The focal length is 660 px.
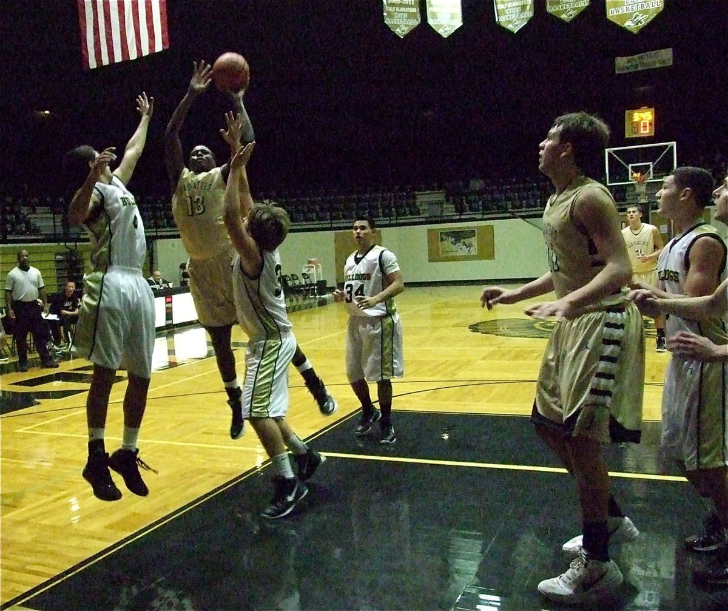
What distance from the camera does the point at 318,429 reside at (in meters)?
5.21

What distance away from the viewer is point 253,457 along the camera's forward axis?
458cm

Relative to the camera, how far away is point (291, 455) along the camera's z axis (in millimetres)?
4523

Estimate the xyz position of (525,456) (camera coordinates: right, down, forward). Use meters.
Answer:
(1.03, 0.96, 4.23)

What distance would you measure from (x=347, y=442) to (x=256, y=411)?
152 centimetres

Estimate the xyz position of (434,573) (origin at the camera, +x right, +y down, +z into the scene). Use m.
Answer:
(0.29, 1.10, 2.74)

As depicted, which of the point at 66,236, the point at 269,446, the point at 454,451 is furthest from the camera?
the point at 66,236

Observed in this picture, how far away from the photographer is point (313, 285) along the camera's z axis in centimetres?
1778

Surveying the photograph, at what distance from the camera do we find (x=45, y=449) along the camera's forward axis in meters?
5.03

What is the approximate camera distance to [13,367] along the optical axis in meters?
9.11

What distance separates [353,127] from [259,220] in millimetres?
18901

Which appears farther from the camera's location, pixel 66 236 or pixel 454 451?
pixel 66 236

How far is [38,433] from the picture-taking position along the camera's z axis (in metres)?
5.54

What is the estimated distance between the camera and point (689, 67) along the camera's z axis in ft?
60.5

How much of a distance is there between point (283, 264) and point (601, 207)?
1860 centimetres

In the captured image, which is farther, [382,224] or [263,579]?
[382,224]

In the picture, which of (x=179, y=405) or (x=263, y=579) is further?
(x=179, y=405)

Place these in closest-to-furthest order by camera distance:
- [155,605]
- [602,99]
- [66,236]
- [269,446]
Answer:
[155,605] < [269,446] < [66,236] < [602,99]

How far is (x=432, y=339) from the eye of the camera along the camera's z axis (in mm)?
10031

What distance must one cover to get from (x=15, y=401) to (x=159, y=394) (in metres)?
1.49

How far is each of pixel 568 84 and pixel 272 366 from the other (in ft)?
60.3

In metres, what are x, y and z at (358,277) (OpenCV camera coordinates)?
(-0.04, -0.20, 4.87)

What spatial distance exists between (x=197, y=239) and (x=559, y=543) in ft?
8.01
